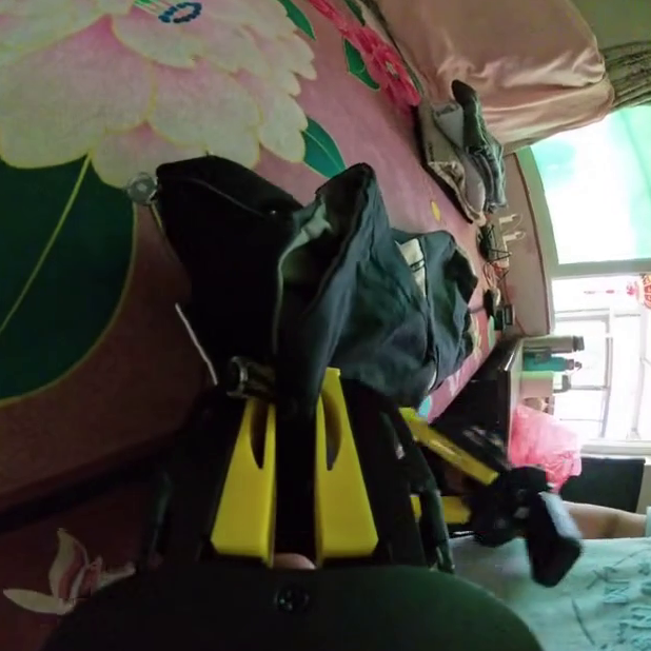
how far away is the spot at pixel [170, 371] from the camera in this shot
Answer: I'd say 25.1 cm.
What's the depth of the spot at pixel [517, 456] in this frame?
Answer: That's 113.7 cm.
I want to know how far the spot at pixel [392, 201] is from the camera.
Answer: Maybe 67.5 cm.
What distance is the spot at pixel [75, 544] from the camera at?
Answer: Roughly 14.8 cm from the viewpoint.
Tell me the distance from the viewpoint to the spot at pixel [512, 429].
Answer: Maybe 121.0 cm.
